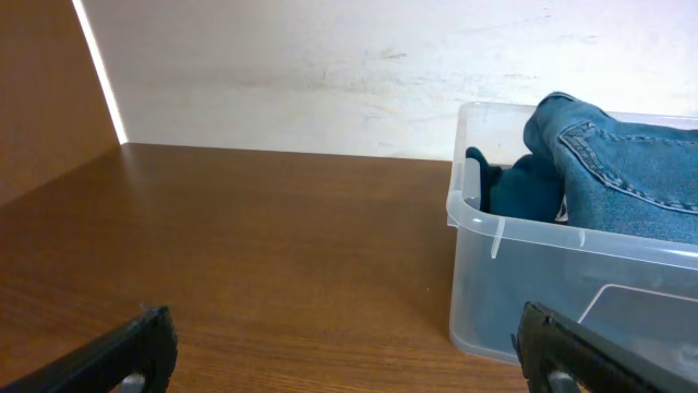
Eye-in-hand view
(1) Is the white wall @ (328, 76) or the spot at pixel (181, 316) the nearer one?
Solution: The spot at pixel (181, 316)
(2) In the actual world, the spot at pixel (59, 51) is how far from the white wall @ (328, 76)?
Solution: ~43.1 cm
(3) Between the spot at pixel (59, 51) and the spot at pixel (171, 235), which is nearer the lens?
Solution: The spot at pixel (171, 235)
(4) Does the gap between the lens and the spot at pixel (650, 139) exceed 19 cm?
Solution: Yes
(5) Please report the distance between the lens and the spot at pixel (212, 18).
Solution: ~56.4 cm
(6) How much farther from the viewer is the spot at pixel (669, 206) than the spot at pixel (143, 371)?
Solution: ~15.2 cm
